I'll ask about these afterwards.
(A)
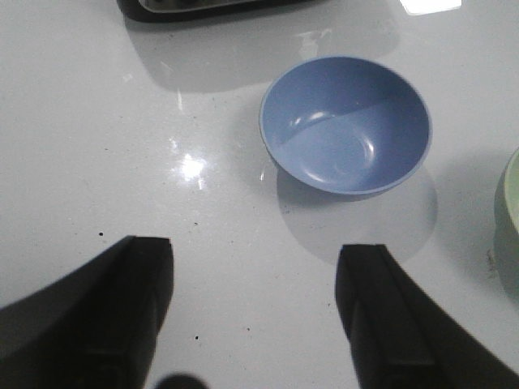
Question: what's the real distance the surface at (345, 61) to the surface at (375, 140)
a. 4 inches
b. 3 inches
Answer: b

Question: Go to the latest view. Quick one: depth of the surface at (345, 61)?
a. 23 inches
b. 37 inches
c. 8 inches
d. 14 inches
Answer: d

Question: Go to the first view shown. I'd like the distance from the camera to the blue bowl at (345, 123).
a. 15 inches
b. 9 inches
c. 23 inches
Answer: a

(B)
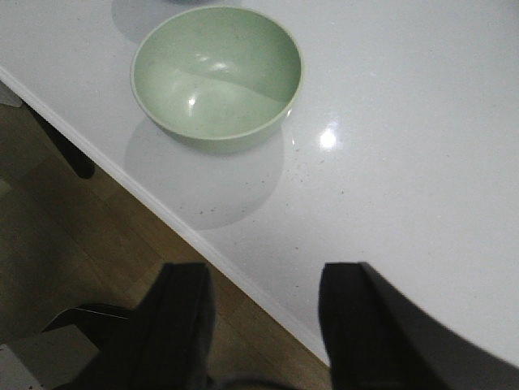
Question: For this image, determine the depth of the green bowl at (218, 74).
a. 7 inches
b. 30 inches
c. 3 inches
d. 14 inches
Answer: d

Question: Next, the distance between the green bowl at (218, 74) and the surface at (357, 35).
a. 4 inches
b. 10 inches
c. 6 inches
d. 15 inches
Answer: c

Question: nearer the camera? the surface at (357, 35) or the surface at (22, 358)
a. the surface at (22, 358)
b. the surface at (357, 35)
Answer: b

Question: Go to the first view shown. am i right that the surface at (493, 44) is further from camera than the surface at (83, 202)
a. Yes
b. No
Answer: a

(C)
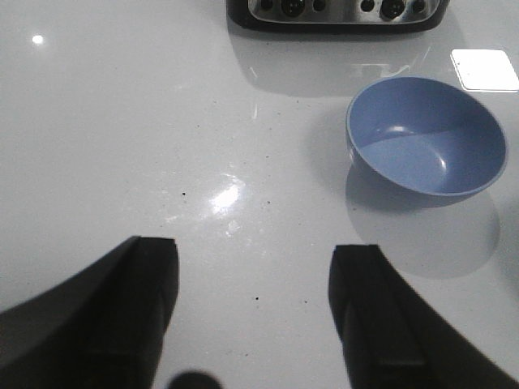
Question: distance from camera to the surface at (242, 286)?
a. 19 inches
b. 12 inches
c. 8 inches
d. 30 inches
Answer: b

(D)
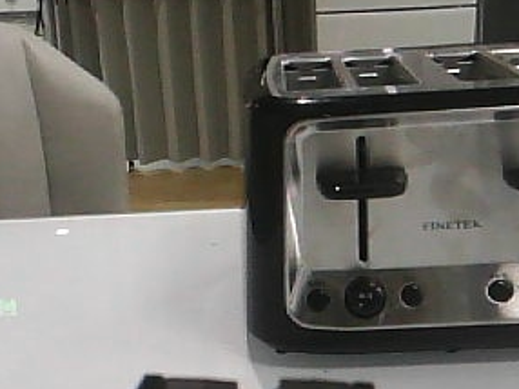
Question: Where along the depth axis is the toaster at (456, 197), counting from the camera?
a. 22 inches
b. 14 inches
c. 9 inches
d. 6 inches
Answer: a

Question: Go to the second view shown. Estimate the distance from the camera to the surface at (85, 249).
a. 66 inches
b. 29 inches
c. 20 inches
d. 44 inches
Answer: d

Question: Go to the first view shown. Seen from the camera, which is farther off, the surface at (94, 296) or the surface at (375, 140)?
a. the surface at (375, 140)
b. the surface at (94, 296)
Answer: a

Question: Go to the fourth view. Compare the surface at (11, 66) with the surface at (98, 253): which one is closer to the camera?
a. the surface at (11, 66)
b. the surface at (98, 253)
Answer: b

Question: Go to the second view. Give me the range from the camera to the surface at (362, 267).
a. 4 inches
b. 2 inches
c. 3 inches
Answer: a

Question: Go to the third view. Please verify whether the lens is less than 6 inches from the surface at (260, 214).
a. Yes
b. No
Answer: b

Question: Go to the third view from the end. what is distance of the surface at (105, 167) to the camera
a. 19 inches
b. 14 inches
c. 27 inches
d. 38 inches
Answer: b

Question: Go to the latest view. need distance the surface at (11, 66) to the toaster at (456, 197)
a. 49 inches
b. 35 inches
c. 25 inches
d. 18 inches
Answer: a

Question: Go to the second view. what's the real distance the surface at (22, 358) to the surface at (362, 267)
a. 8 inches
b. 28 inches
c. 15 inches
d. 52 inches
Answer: b

